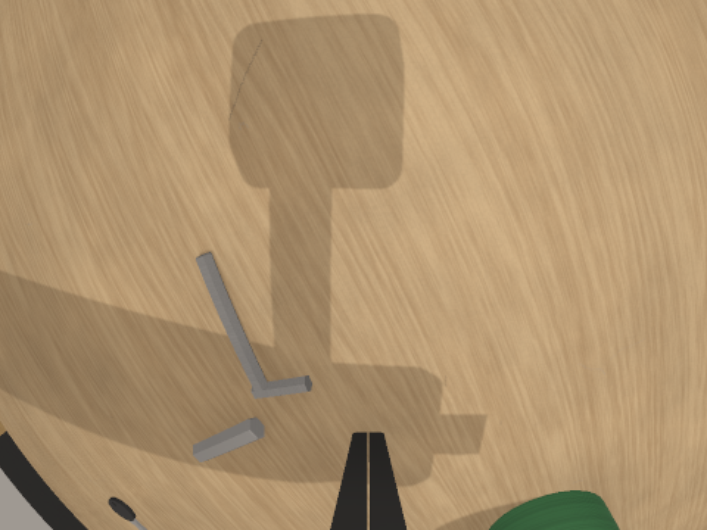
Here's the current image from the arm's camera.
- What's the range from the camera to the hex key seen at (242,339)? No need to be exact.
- 121 millimeters.
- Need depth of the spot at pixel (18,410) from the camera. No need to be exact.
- 188 millimeters.
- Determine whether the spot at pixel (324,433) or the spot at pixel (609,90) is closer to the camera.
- The spot at pixel (609,90).
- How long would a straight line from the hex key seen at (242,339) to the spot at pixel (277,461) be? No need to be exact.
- 62 millimeters.
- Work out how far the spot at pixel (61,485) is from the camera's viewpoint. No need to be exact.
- 210 millimeters.
